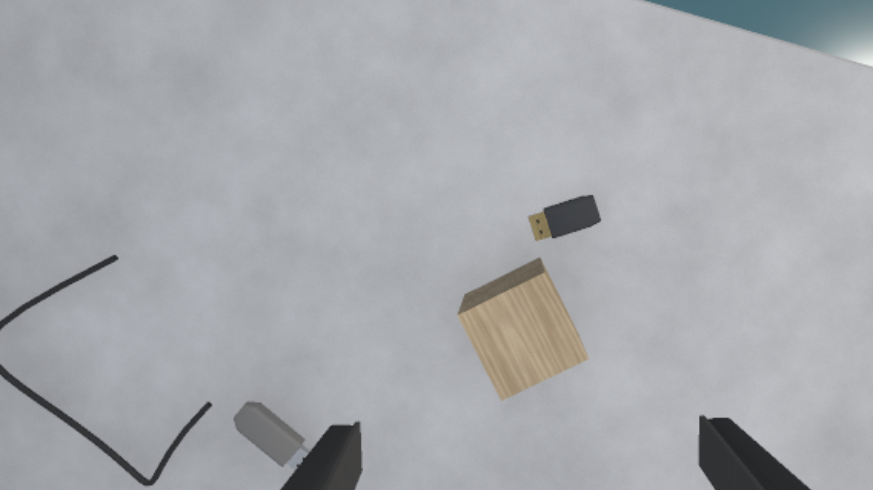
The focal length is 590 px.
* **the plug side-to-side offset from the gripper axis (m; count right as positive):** 0.031
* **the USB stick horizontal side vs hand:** left
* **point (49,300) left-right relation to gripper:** left
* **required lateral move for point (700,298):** right
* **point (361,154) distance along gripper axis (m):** 0.204
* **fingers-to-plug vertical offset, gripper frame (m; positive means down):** -0.027
